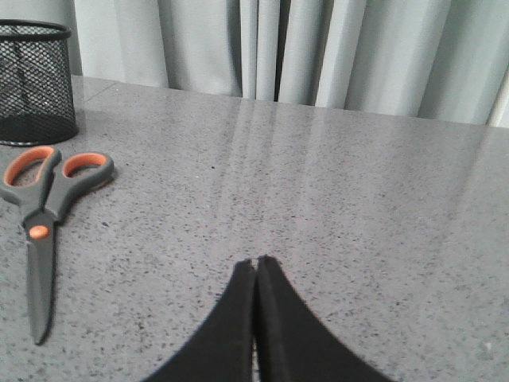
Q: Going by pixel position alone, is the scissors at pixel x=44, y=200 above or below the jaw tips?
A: above
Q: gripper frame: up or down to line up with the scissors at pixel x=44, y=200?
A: down
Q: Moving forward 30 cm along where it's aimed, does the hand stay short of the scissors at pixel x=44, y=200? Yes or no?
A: no
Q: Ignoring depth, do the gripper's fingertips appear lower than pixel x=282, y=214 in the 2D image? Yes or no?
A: yes
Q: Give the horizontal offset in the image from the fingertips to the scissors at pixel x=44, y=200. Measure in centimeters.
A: 14.3 cm left
